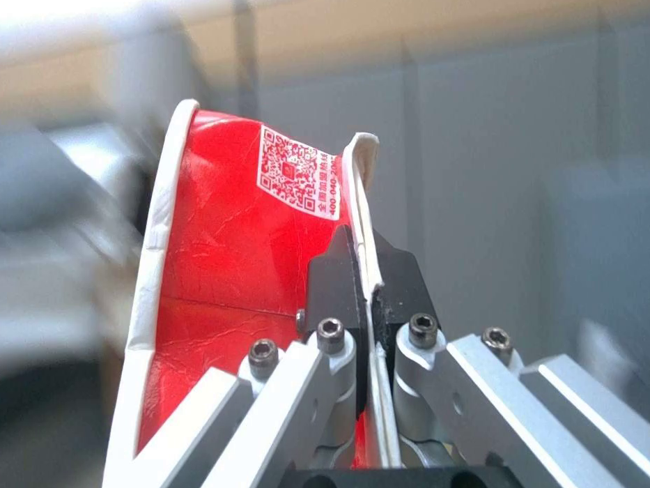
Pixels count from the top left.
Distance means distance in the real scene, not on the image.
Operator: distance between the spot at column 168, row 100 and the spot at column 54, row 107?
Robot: 74.1 centimeters
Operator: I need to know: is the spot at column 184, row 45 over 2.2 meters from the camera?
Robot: no
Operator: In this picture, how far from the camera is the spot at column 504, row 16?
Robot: 92.1 centimeters
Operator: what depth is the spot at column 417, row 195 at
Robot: 100.1 centimeters
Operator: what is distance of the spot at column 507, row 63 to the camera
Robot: 91.8 centimeters
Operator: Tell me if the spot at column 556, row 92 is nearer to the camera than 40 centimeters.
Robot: no
